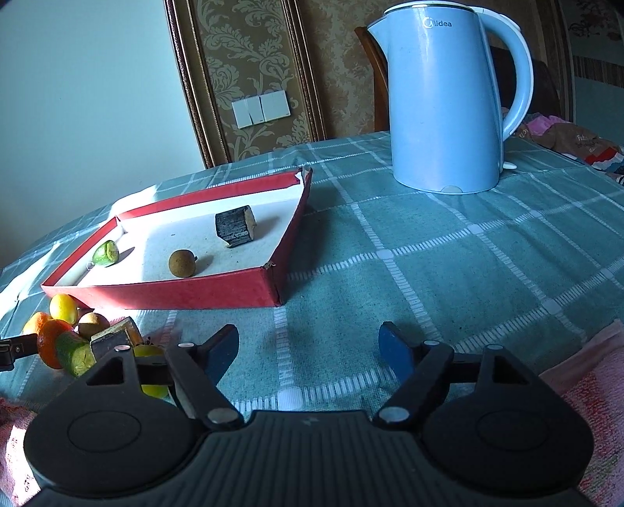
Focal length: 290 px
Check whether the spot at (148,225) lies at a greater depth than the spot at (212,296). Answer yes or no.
Yes.

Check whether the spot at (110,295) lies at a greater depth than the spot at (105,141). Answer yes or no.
No.

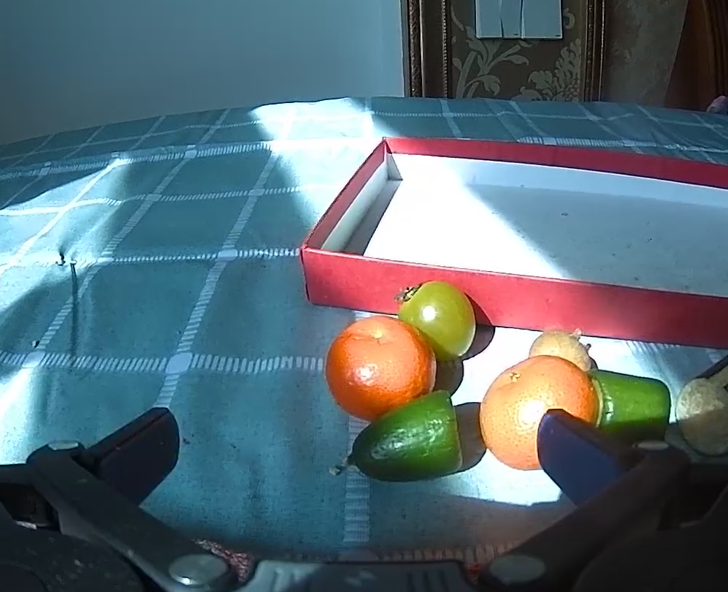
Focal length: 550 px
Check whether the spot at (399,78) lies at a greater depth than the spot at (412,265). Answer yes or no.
Yes.

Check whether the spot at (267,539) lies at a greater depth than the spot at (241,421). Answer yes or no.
No.

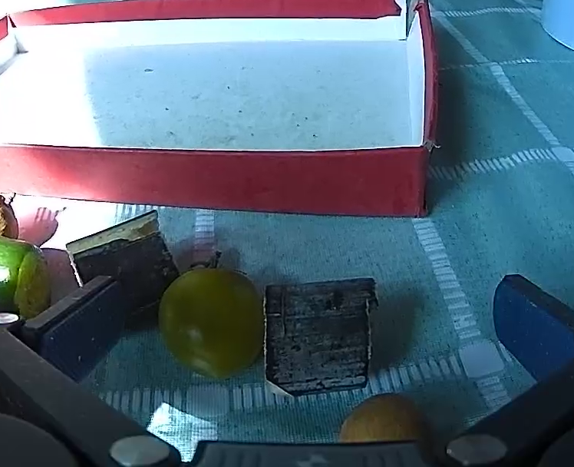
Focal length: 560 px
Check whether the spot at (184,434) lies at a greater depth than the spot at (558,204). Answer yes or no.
No.

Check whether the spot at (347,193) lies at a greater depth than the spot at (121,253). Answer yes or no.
Yes.

